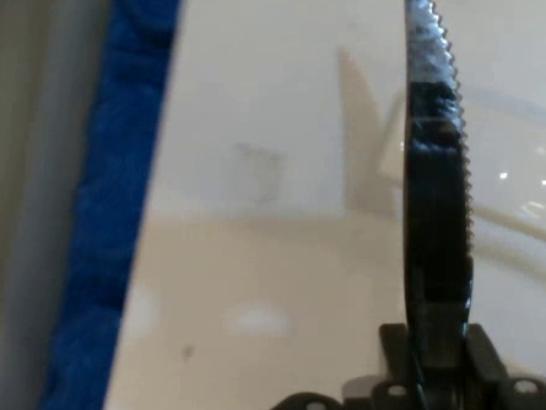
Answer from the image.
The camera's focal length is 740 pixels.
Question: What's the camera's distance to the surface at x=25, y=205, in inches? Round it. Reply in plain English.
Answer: In this image, the depth of the surface at x=25, y=205 is roughly 20 inches.

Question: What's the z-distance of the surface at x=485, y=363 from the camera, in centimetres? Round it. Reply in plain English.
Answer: The surface at x=485, y=363 is at a depth of 15 centimetres.

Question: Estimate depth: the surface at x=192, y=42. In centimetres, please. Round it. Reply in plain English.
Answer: Relative to the camera, the surface at x=192, y=42 sits at a depth of 27 centimetres.

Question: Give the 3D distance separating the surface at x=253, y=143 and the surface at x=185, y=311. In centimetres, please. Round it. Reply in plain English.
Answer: From the surface at x=253, y=143 to the surface at x=185, y=311 it is 7 centimetres.

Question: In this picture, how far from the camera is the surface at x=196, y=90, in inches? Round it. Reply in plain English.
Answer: From the lens, the surface at x=196, y=90 is about 11 inches away.

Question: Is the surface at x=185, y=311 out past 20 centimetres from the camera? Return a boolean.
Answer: True

